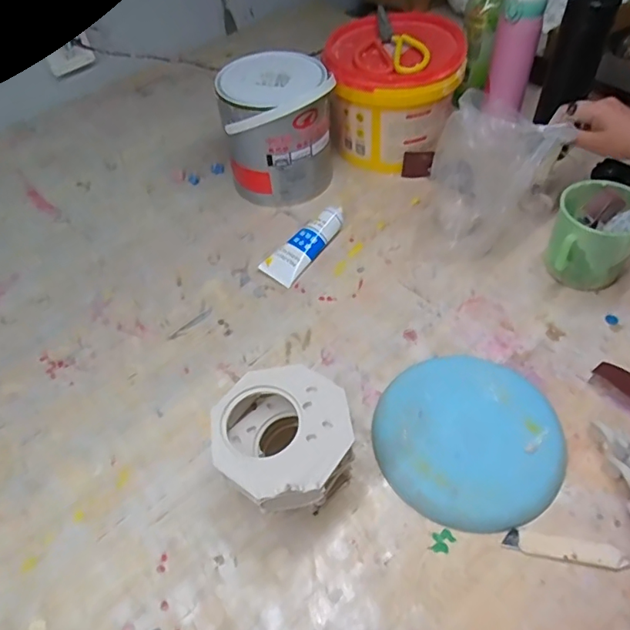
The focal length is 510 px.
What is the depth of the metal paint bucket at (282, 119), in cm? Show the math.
Edges: (275, 50), (275, 206)
Real size ≈ 23.3 cm
Apparent size = 206 - 50 = 156 px
Distance from the camera = focal length × real size / apparent size = 510 × 23.3 / 156 = 76.2 cm
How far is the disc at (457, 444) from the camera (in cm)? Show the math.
Edges: (372, 444), (566, 444)
Real size ≈ 19.4 cm
Apparent size = 566 - 372 = 194 px
Distance from the camera = focal length × real size / apparent size = 510 × 19.4 / 194 = 51.0 cm
